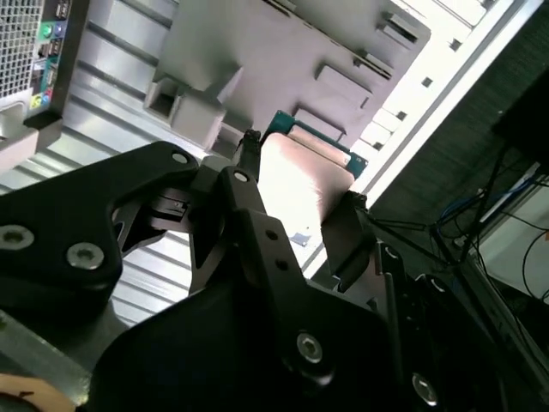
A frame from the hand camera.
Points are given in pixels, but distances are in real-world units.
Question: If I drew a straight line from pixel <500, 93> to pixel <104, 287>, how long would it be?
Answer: Around 138.3 centimetres, point to point.

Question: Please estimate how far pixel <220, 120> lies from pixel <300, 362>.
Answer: Approximately 18.9 centimetres.

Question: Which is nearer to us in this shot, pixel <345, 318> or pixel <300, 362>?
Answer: Pretty sure it's pixel <300, 362>.

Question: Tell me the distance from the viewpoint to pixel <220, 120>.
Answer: Roughly 22.4 centimetres from the viewpoint.

